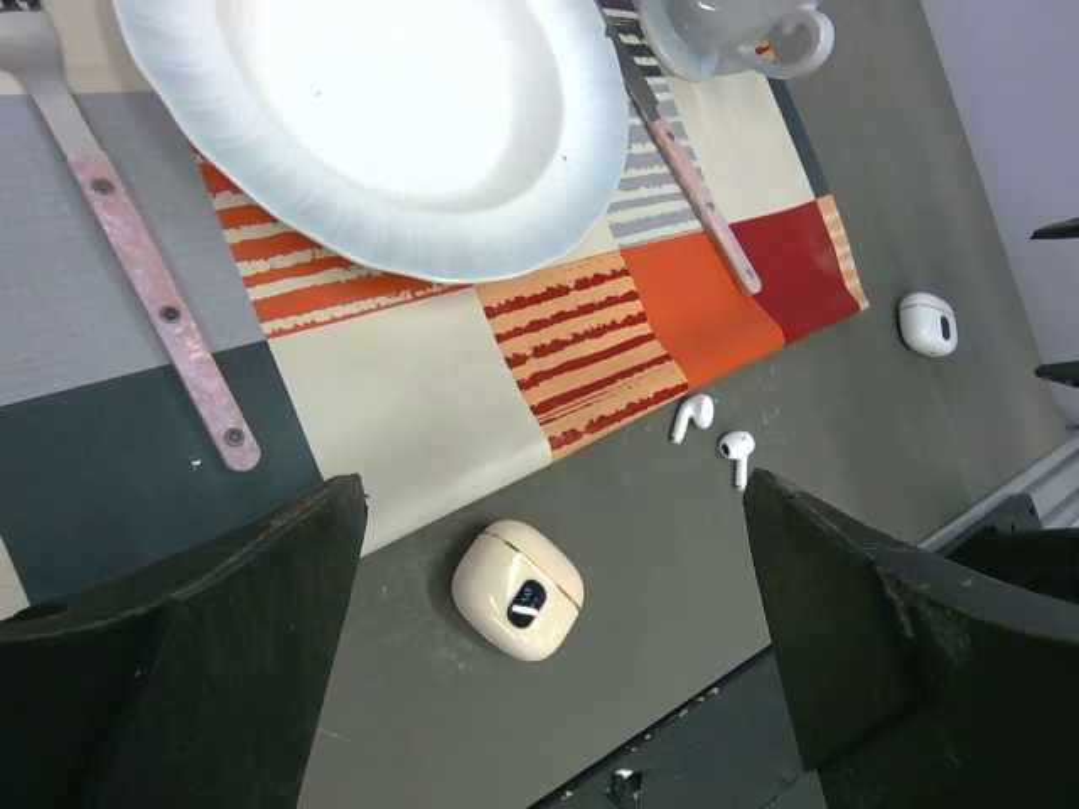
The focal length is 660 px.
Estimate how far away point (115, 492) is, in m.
0.207
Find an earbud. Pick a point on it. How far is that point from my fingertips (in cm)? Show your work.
Where the fingertips would meet: at (552, 490), depth: about 14.9 cm
Earbud: at (698, 408), depth: about 34.5 cm
Ahead = object depth - fingertip depth = 34.5 - 14.9 = 19.6 cm
Right of the fingertips: about 7.8 cm
Down from the fingertips: about -1.8 cm
Total distance = sqrt(ahead^2 + right^2 + down^2) = sqrt(19.6^2 + 7.8^2 + (-1.8)^2) = 21.2 cm
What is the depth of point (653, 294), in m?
0.352
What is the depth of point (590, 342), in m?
0.319
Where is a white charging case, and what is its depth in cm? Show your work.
Location: (518, 590)
Edges: (472, 544), (563, 636)
Apparent size = sqrt((563 - 472)^2 + (636 - 544)^2) = 129 px
Real size: about 5.2 cm
Depth = focal length * real size / apparent size = 660 * 5.2 / 129 = 26.6 cm
